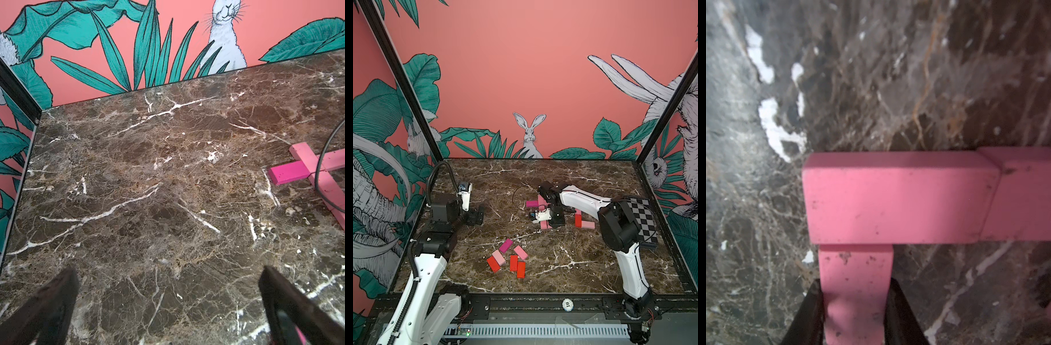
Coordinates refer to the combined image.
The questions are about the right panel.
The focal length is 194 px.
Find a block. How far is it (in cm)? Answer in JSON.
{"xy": [856, 268], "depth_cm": 7.6}
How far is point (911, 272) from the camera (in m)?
0.098
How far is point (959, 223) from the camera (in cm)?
6.5
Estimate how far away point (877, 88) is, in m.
0.063
